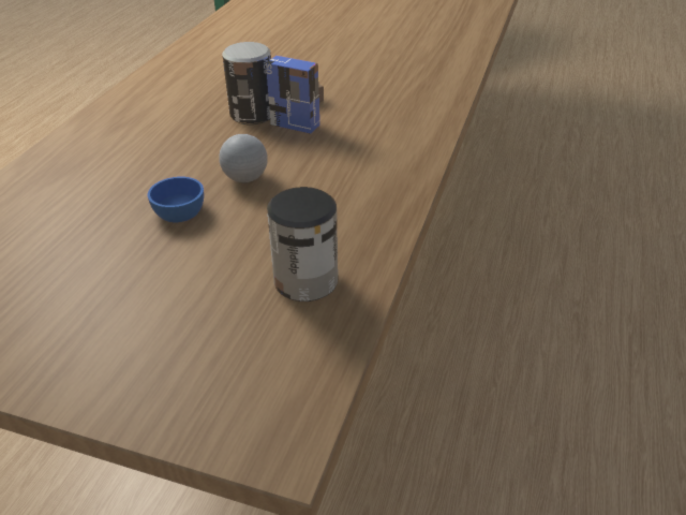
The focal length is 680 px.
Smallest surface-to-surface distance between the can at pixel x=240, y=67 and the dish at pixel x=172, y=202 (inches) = 8.1
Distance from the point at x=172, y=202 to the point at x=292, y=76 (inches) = 10.7
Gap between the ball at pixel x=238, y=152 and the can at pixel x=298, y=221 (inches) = 6.8
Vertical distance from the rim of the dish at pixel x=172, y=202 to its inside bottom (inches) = 0.9
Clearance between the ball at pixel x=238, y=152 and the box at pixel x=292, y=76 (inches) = 4.7
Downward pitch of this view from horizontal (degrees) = 39
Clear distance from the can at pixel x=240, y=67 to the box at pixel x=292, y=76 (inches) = 0.3
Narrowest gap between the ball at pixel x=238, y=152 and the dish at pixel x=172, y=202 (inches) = 1.7
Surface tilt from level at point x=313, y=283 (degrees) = 90
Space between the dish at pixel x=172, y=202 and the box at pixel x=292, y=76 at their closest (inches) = 8.7
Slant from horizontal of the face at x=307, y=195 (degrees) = 0
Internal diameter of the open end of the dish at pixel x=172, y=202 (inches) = 2.6
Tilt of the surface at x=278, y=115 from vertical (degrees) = 0
